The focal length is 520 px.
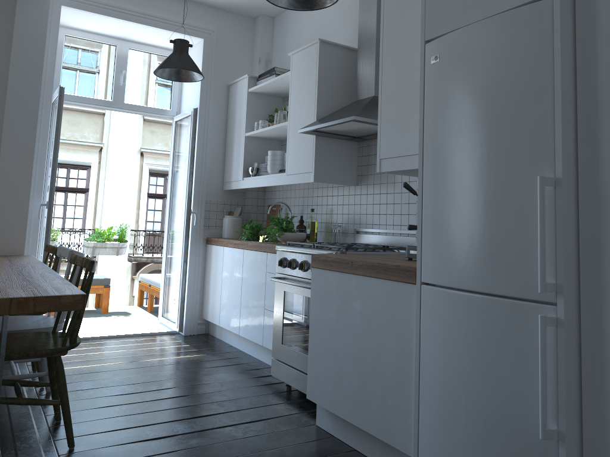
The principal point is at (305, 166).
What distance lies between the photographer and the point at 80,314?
2.43 meters

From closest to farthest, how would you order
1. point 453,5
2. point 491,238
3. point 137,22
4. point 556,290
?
point 556,290 → point 491,238 → point 453,5 → point 137,22

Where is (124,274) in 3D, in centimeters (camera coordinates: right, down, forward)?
(-427, 255, 1239)

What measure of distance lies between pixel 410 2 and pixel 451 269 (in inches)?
59.7

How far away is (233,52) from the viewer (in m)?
5.19

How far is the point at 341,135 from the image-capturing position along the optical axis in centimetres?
381

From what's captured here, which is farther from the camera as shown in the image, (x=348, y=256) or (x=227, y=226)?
(x=227, y=226)

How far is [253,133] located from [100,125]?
29.6 feet

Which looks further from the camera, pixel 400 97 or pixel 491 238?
pixel 400 97

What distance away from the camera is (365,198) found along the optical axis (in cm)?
378

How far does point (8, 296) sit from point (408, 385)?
158 cm

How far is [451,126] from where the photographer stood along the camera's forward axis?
2.00m

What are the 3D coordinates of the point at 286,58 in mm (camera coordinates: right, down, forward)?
(-179, -1030, 4997)

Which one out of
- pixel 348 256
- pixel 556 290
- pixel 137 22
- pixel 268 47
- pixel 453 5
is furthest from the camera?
pixel 268 47

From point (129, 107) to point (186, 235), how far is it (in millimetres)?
1405

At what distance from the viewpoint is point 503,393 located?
1.70 meters

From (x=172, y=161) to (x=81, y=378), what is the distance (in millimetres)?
2339

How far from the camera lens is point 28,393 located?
3001 mm

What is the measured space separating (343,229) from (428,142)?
1.94 metres

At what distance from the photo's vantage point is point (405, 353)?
2.13m

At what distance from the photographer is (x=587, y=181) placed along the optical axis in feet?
5.36

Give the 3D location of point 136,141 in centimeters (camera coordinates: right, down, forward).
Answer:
(-410, -59, 1278)

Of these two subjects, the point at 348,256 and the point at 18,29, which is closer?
the point at 348,256
